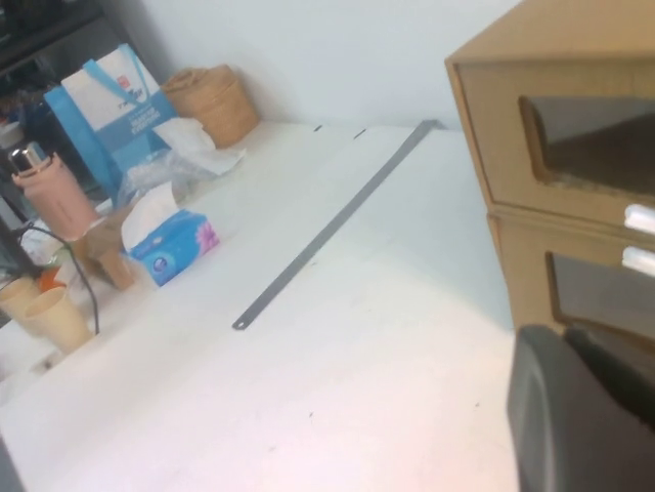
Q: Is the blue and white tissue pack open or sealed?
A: The tissue pack is open, with a tissue sticking out of it.
Q: What distance is the tissue pack at column 175, row 241 from the camera at (metres)? Just the number.
A: 1.01
Q: Which of the pink bottle at column 51, row 189 or the surface at column 419, row 158 is the shorter distance from the camera?
A: surface at column 419, row 158
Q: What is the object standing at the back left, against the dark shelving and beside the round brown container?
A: It is a blue and white carrier bag.
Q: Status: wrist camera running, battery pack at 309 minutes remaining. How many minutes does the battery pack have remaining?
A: 309 minutes
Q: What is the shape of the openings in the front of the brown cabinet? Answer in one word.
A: Rectangular
Q: Tell me which of the woven basket at column 210, row 103 and the surface at column 84, row 301 is more distant from the lens.
A: woven basket at column 210, row 103
Q: Measured from the camera, is the blue bag at column 114, row 103 farther than the metal ruler at column 328, row 231?
A: yes
